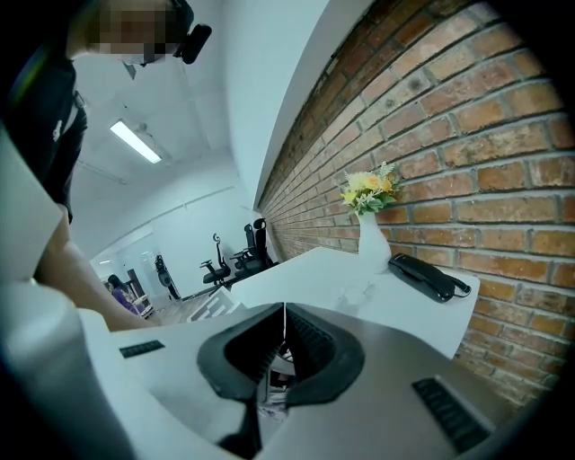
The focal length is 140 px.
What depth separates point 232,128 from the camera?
1.557 meters

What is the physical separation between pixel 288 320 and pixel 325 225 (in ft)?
2.154

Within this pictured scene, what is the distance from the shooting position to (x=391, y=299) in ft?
0.819

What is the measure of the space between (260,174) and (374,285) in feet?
3.598

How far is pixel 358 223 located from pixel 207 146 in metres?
3.184

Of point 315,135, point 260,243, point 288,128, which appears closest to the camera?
point 315,135

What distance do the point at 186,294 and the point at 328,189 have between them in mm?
3482

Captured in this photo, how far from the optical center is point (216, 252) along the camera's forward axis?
2.683m

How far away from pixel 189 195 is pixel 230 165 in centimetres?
110.4

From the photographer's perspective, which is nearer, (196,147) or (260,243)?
(260,243)

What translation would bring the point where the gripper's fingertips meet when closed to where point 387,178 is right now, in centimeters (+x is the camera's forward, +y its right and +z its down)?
(18.4, 26.3, -18.9)

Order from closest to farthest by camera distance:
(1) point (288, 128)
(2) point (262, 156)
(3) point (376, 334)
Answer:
(3) point (376, 334)
(1) point (288, 128)
(2) point (262, 156)

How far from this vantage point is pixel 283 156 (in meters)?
0.868

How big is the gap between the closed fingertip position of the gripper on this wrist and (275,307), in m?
0.011

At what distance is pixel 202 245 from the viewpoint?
259.0cm

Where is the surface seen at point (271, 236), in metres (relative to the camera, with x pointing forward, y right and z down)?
(2.538, -0.306, 0.104)

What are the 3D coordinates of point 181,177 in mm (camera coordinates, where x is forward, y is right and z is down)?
(2387, -2324, -1171)

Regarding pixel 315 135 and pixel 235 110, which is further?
pixel 235 110

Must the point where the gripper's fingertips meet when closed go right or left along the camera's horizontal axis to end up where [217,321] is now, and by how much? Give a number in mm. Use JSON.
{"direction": "left", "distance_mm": 40}

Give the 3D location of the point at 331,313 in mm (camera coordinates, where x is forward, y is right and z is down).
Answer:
(89, 33, 61)

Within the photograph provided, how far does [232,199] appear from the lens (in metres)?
2.765

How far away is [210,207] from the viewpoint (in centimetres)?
262.9

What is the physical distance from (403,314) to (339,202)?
456mm

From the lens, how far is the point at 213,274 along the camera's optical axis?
91.38 inches

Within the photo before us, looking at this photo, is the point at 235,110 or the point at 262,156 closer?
the point at 262,156

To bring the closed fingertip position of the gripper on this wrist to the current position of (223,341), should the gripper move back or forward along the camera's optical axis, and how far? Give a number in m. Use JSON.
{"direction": "back", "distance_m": 0.053}

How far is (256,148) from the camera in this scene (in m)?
0.892
